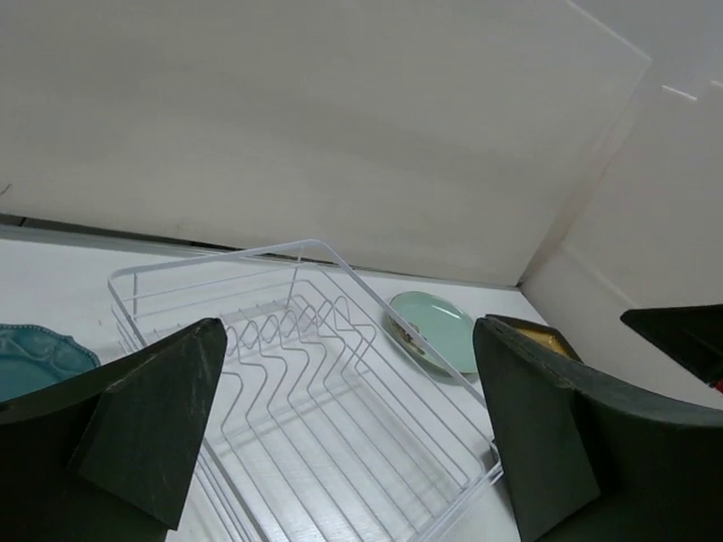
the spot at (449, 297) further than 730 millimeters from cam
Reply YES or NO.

YES

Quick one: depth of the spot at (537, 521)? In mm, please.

97 millimeters

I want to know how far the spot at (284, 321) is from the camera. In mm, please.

669 millimeters

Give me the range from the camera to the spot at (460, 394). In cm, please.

68.5 centimeters

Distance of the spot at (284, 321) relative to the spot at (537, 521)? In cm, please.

59.4 centimeters

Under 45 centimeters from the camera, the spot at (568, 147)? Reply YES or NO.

NO

